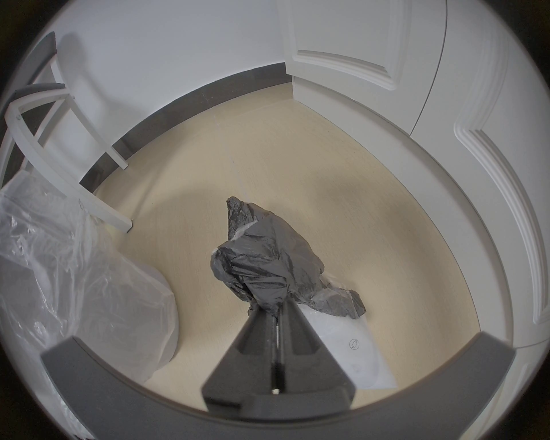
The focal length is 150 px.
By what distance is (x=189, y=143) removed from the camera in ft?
1.227

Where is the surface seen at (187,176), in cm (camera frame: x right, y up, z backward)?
(-20.2, 10.3, -30.3)

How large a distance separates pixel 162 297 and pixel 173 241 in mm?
99

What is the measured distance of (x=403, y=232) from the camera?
18.3 cm

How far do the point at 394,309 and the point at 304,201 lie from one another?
0.660 ft

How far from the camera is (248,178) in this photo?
0.269m

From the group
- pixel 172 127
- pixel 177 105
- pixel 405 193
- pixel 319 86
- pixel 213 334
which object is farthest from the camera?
pixel 172 127

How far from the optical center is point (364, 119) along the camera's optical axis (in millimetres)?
224

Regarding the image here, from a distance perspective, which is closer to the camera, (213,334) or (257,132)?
(213,334)

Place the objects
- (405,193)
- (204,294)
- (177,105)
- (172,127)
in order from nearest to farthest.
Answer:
1. (204,294)
2. (405,193)
3. (177,105)
4. (172,127)

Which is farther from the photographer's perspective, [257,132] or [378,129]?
[257,132]

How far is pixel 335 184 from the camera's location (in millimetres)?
237

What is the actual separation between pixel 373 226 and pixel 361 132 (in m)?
0.203

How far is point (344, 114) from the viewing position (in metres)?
0.266

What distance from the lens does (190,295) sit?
187mm

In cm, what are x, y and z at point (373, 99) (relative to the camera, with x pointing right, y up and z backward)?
(16.2, 20.0, -17.1)

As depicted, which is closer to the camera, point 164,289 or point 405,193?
point 164,289

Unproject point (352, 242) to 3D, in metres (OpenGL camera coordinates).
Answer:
(0.108, -0.029, -0.191)

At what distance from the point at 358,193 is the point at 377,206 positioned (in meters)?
0.037

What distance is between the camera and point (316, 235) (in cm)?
20.3

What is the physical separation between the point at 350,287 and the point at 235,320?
0.153 metres

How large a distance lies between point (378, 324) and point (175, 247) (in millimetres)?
326

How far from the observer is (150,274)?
0.641 feet
